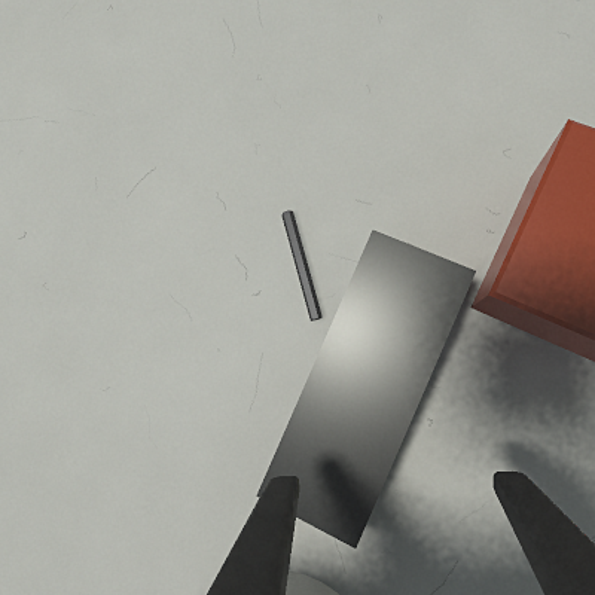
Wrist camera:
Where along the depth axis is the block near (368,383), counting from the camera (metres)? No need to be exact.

0.15 metres

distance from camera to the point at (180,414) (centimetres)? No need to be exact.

18 centimetres

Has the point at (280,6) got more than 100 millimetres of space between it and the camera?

Yes

